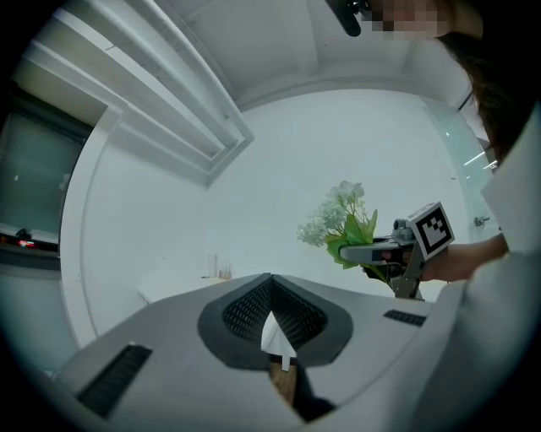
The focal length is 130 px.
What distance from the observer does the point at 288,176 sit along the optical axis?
36.73 inches

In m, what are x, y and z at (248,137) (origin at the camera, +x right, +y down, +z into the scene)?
(-0.217, -0.721, 1.082)

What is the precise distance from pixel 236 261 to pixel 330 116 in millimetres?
1491

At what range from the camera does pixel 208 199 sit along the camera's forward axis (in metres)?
1.15

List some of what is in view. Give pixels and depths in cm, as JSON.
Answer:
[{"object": "flowers", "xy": [337, 216], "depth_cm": 20.5}]

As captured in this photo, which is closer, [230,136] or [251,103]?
[230,136]

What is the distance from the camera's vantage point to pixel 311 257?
30.64 inches

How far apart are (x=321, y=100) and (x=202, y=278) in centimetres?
199.3

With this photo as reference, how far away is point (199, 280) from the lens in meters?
0.90

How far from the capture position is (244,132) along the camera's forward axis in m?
1.01

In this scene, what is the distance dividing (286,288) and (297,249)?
2.531ft

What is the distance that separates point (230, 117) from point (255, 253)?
3.491ft

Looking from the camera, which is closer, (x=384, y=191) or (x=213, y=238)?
(x=384, y=191)

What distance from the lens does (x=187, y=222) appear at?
922mm

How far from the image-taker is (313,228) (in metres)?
0.22

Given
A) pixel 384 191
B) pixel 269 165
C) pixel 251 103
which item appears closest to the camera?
pixel 384 191

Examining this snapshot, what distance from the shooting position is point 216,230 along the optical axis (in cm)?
105.0

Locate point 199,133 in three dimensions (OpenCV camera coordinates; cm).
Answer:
(-64.9, -73.8, 95.8)
